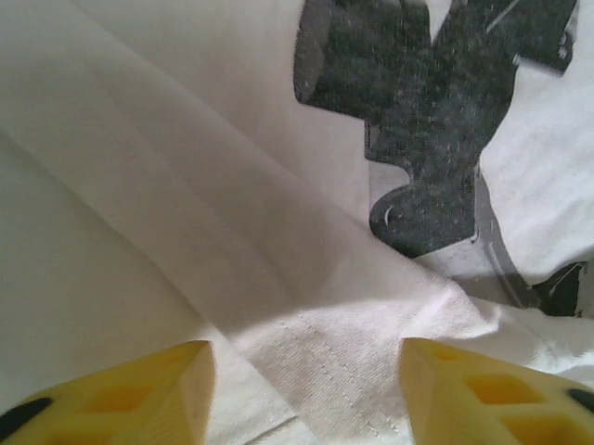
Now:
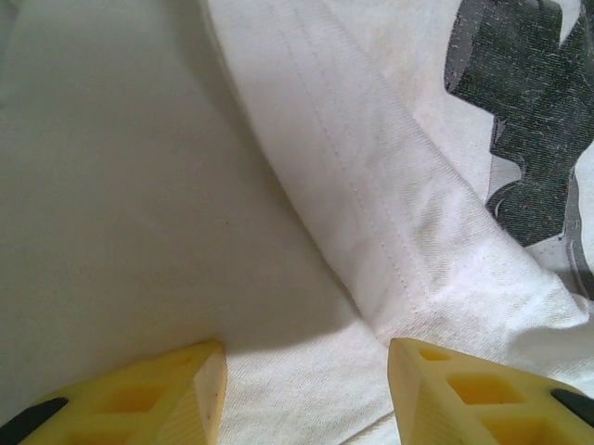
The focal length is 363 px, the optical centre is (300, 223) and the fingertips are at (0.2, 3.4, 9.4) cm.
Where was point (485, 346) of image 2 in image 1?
[375, 359]
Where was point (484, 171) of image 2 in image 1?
[360, 179]
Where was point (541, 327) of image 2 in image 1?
[445, 338]
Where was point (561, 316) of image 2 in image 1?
[463, 326]
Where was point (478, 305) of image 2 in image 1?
[360, 318]
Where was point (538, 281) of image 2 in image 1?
[426, 291]
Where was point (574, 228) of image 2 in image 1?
[490, 229]
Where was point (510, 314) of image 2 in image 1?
[402, 326]
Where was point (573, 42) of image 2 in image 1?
[446, 37]
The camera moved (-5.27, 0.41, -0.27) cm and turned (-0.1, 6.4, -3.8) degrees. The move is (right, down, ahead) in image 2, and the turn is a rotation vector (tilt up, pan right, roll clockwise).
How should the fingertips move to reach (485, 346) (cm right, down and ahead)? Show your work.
In image 1: (375, 359)
Lens distortion: small
With the camera's turn undone = (375, 359) rotated by (0.1, -6.4, 3.8) degrees = (325, 359)
Shift in x = 325 − 485 = -160 px
Pixels from centre = 325 − 300 = 25 px
Depth = (focal length × move right − pixels from centre × move ahead) ÷ shift = (363 × (-5.27) − 25 × (-0.27)) ÷ (-160) = (-1913.01 − (-6.75)) ÷ (-160) = -1906.26 ÷ (-160) = 11.9 cm
Right of the camera ≈ 6.2 cm
Down from the camera ≈ 4.1 cm
Offset = (right, down, depth) − fingertips = (6.2, 4.1, 11.9) − (0.2, 3.4, 9.4) = (6.0, 0.7, 2.5) cm
Would the fingertips close on that exact spot? no
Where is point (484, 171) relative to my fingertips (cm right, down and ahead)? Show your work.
In image 1: (360, 179)
Lens distortion: small
With the camera's turn undone = (360, 179) rotated by (0.1, -6.4, 3.8) degrees = (322, 182)
Shift in x = 322 − 484 = -162 px
Pixels from centre = 322 − 300 = 22 px
Depth = (focal length × move right − pixels from centre × move ahead) ÷ shift = (363 × (-5.27) − 22 × (-0.27)) ÷ (-162) = (-1913.01 − (-5.94)) ÷ (-162) = -1907.07 ÷ (-162) = 11.8 cm
Right of the camera = (x − centre x) × depth ÷ focal length = (484 − 300) × 11.8 ÷ 363 = 6.0 cm
Down from the camera = (y − centre y) × depth ÷ focal length = (171 − 223) × 11.8 ÷ 363 = -1.7 cm
Offset = (right, down, depth) − fingertips = (6.0, -1.7, 11.8) − (0.2, 3.4, 9.4) = (5.8, -5.1, 2.4) cm
Would the fingertips close on that exact spot? no
